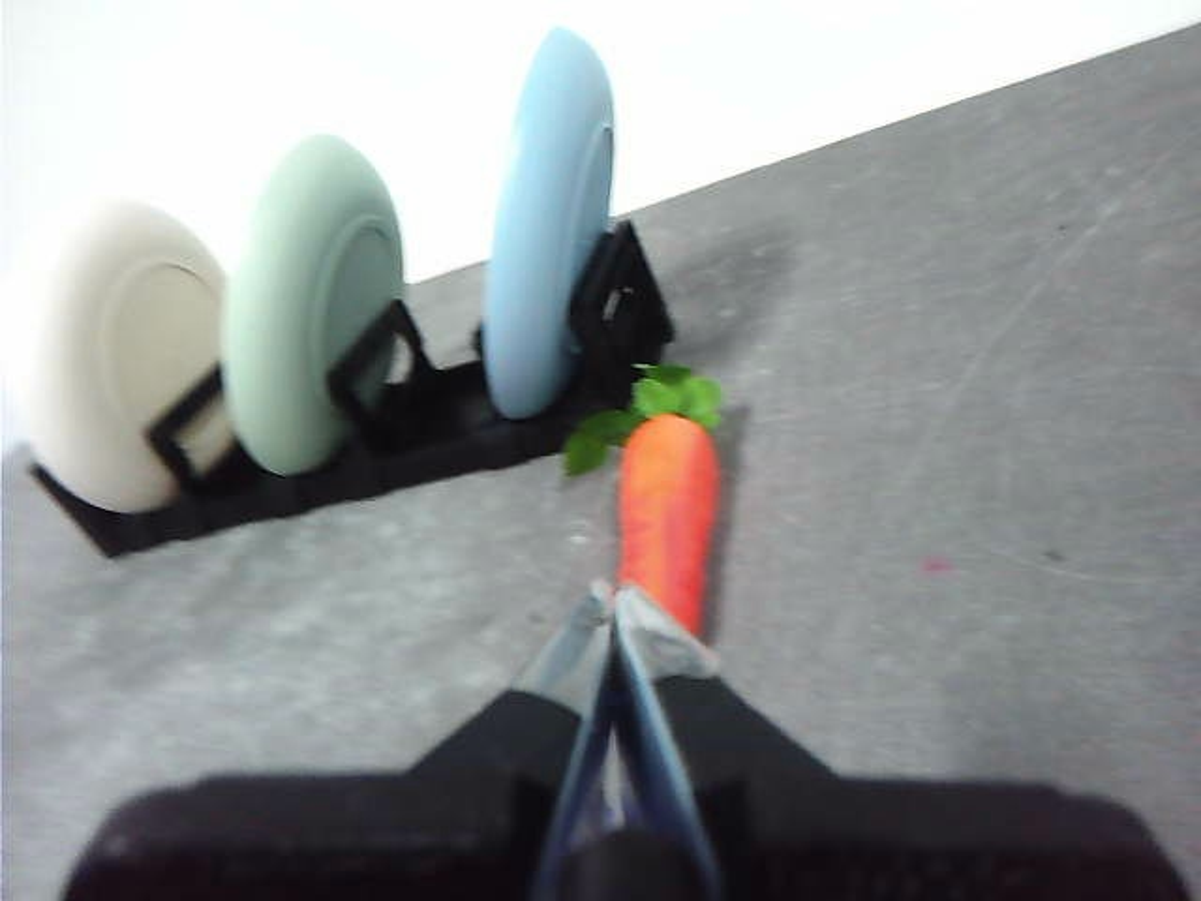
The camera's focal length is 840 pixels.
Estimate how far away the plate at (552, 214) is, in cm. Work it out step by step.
Actual size ≈ 17.9 cm
Opposite edges: (512, 418), (587, 44)
Size in the image = sqrt((587 - 512)^2 + (418 - 44)^2) = 381 px
Distance from the camera = focal length * actual size / size in the image = 840 * 17.9 / 381 = 39.5 cm
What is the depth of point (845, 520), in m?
0.331
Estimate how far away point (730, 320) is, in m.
0.516
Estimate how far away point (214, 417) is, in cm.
56.5
